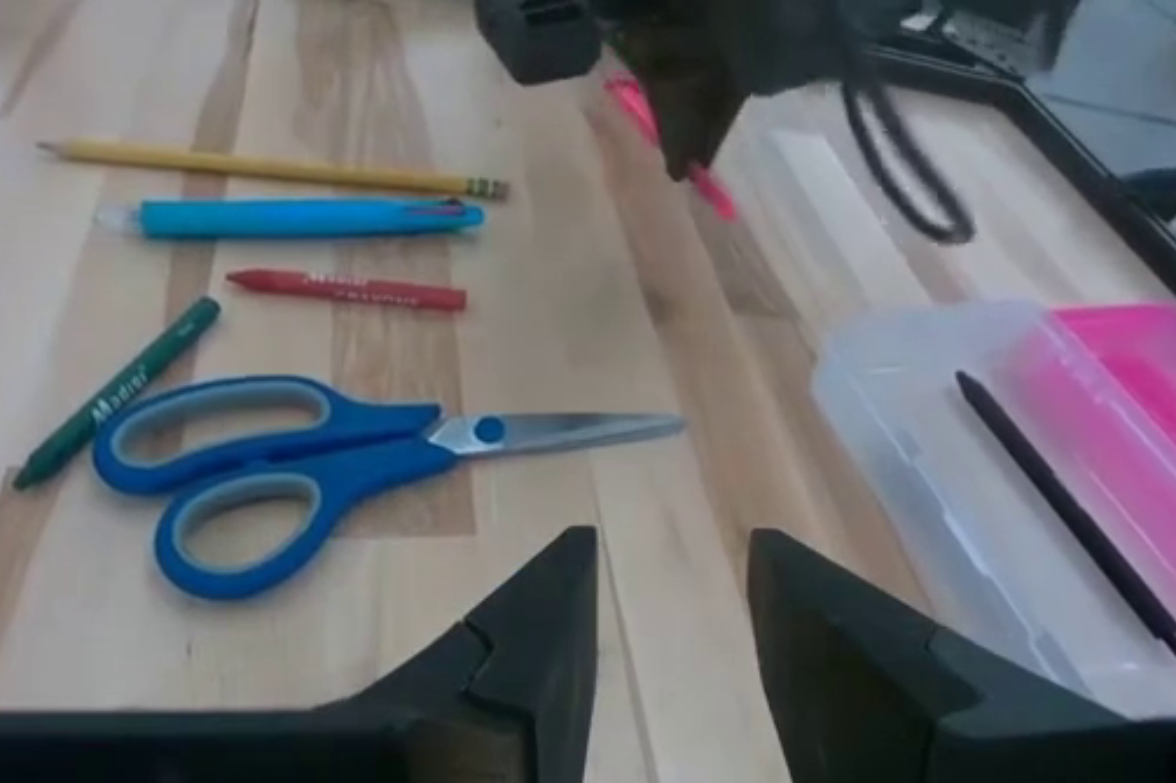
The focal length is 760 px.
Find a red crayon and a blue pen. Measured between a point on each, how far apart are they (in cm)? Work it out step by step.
Red crayon: at (351, 290), depth ≈ 29.4 cm
Blue pen: at (298, 216), depth ≈ 30.2 cm
Offset in the image plane ≈ 4.0 cm
Depth offset = 30.2 − 29.4 = 0.8 cm
Distance = √(offset in the image plane² + depth offset²) = √(4.0² + 0.8²) = 4.1 cm
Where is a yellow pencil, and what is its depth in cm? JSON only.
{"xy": [274, 171], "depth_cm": 32.6}
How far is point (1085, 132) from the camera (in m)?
3.065
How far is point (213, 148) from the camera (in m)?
0.330
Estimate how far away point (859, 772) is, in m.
0.071
